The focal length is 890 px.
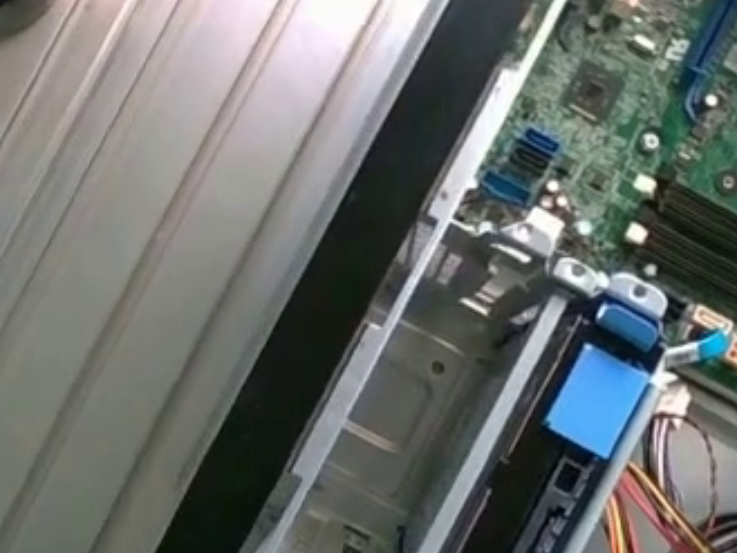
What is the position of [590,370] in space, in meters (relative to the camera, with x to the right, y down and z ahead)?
(0.061, 0.026, 0.239)

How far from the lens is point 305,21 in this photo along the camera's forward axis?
41.6cm

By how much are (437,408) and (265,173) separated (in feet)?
0.430

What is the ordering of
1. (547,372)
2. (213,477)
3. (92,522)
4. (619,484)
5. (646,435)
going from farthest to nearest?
(92,522) → (646,435) → (619,484) → (547,372) → (213,477)

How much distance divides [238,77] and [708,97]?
8.17 inches

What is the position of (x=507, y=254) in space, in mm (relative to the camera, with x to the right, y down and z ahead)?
(41, -6, 261)

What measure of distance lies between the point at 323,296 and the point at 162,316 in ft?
0.639

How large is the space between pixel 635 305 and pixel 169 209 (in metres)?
0.237

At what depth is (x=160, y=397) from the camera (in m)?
0.399

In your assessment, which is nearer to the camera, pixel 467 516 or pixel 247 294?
pixel 467 516

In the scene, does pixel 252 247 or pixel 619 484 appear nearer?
pixel 619 484

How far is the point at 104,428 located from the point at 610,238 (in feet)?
0.783

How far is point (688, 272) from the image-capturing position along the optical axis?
376mm

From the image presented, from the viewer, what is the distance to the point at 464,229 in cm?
24.5

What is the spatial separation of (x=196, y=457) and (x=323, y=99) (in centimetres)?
17.1

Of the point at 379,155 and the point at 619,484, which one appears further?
the point at 619,484

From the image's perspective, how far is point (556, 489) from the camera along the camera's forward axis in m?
0.239

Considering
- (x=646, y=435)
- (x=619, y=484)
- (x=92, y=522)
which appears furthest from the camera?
(x=92, y=522)

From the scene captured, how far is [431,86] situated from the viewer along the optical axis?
23.2 centimetres

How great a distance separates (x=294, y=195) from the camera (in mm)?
408

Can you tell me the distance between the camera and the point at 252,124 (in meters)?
0.412

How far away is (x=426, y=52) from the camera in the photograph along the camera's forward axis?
233 millimetres

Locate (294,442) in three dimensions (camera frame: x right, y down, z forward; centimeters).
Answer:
(-1.8, 4.2, 22.2)
